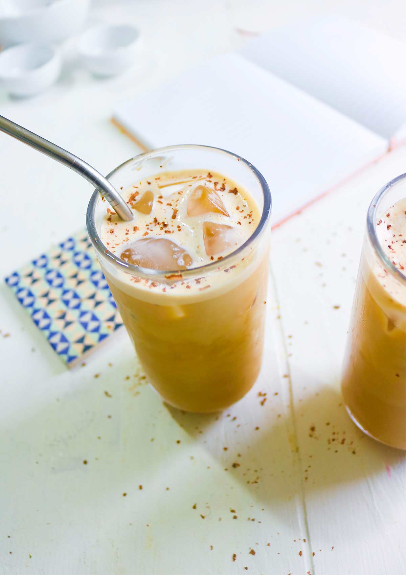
the depth at the geometric tile coaster? about 0.439 m
Quick check: width of the clear drinking glass at 194,318? about 0.070 m
Whats the length of the ice cube at 157,254 about 0.031 m
Could a parallel gripper set to 0.1 m close around the small white dish at 109,49? True or false? true
Width of the geometric tile coaster please. about 0.068 m
What is the true length of the clear drinking glass at 194,318, not its size in pixels? about 0.124 m
